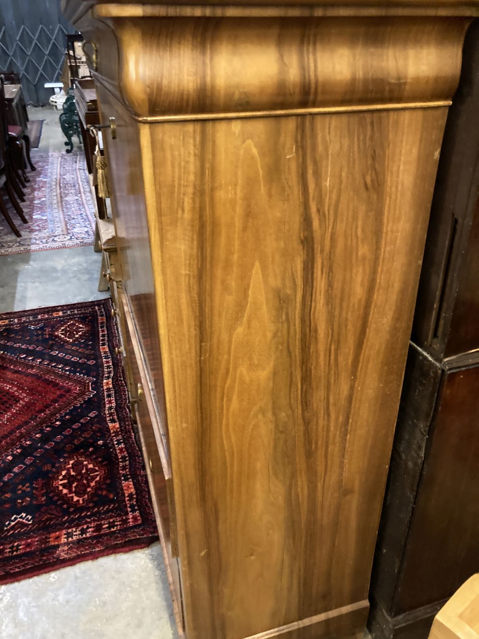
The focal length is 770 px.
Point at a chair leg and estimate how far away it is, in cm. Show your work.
Pixel: (15, 203)
Edge pixels: (5, 182), (26, 224)
Size in pixels = √((26 - 5)² + (224 - 182)²) = 47 px
Physical size ≈ 27.7 cm
Distance from the camera = focal length · physical size / size in pixels = 770 · 27.7 / 47 = 453.8 cm
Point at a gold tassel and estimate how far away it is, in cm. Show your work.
Pixel: (101, 176)
Edge pixels: (98, 151), (103, 197)
Size in pixels = √((103 - 98)² + (197 - 151)²) = 46 px
Physical size ≈ 13.2 cm
Distance from the camera = focal length · physical size / size in pixels = 770 · 13.2 / 46 = 221.0 cm
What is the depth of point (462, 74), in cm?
140.2
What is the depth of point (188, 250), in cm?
138.5
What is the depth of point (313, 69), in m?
1.319
